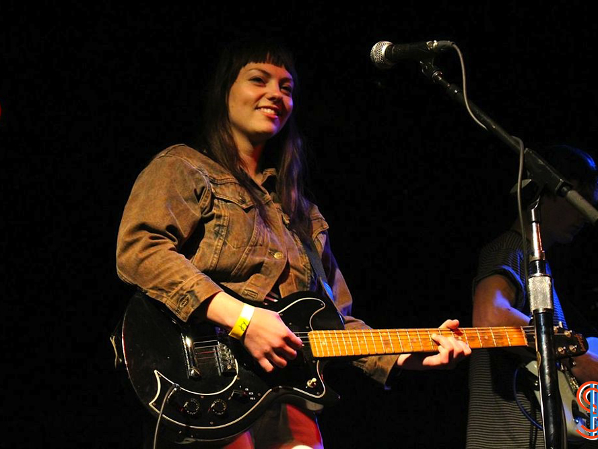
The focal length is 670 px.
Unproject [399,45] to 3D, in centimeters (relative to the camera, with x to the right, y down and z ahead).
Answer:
(34, -60, 226)

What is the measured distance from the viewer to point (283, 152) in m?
2.95

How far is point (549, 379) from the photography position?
1723 mm

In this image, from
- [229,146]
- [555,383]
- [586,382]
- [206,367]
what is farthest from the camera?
[586,382]

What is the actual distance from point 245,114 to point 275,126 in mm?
131

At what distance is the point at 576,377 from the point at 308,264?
1.52 meters

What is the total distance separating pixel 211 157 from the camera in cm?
261

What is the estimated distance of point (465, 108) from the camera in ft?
6.91

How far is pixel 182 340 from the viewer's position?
2.07 m

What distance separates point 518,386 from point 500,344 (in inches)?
21.0

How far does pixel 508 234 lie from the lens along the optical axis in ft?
10.8

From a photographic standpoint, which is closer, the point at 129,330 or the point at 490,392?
the point at 129,330

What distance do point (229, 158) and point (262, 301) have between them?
64 cm

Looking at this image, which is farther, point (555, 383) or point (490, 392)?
point (490, 392)

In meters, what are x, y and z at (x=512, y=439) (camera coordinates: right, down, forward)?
(0.93, 0.94, 2.95)

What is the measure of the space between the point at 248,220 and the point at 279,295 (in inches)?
11.6

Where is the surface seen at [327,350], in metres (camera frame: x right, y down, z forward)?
(0.09, 0.42, 2.24)

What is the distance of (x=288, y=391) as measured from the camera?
2.12 m

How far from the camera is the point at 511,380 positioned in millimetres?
3041

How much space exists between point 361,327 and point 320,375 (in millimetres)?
417

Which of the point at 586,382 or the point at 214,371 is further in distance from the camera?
the point at 586,382

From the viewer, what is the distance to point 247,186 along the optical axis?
2561 millimetres

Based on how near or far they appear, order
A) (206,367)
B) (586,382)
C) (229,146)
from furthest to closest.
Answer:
(586,382)
(229,146)
(206,367)
